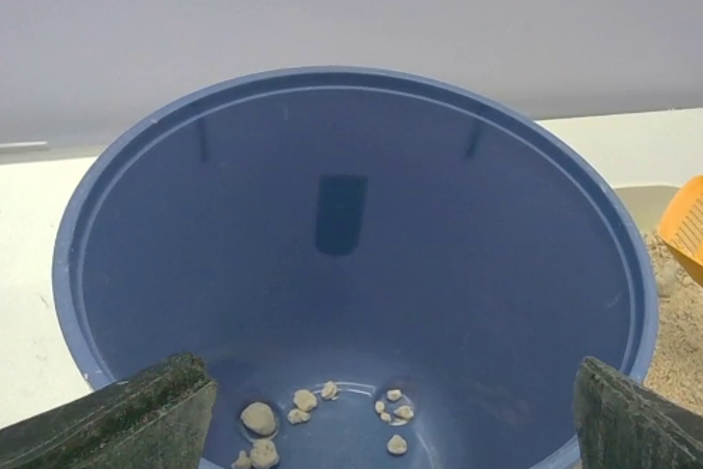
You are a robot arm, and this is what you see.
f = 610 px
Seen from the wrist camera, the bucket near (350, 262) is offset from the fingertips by 3.7 centimetres left.
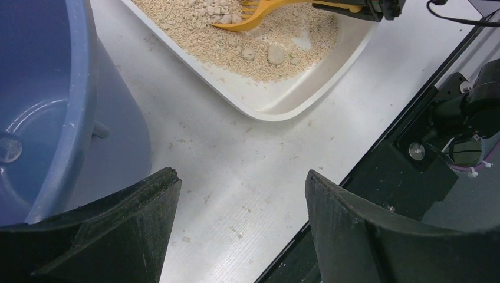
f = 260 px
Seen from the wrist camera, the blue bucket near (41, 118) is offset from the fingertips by 26.3 centimetres left.
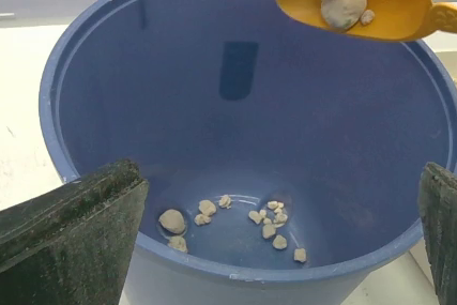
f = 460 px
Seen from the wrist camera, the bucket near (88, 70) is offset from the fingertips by 12.5 centimetres left.
